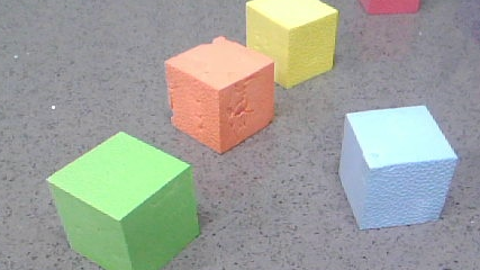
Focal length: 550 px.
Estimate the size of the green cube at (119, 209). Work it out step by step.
Actual size ~ 9.0 cm
Edge pixels: (75, 250), (175, 159)
Size in pixels = sqrt((175 - 75)**2 + (250 - 159)**2) = 135 px
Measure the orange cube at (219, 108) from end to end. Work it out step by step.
Actual size ~ 9.6 cm
Edge pixels: (219, 37), (219, 152)
Size in pixels = 152 - 37 = 115 px
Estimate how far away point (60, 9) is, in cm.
61.5
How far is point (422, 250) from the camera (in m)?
0.378
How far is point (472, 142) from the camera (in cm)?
46.7
